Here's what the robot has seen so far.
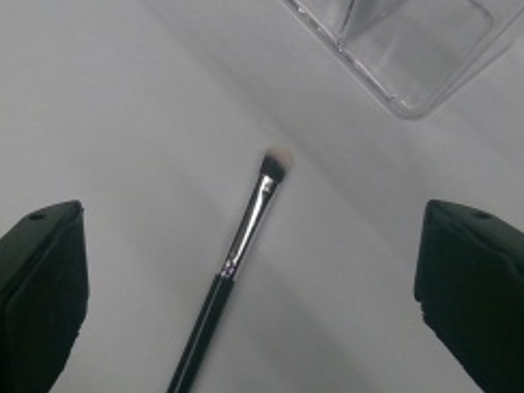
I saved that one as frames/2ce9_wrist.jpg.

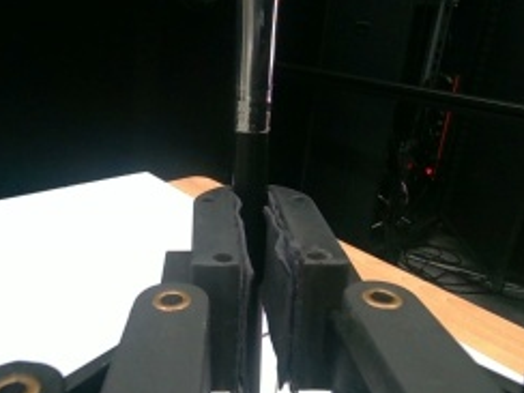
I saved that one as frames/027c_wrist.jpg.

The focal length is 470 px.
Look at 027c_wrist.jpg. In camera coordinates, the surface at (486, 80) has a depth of 70.8 inches.
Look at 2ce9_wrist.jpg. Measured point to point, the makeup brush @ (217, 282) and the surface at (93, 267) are 1.9 inches apart.
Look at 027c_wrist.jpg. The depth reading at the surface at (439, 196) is 83.8 inches.
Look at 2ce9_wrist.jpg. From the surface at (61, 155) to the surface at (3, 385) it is 5.4 inches.
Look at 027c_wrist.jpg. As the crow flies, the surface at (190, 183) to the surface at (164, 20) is 25.6 inches.
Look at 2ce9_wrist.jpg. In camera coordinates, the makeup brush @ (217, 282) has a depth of 6.8 inches.
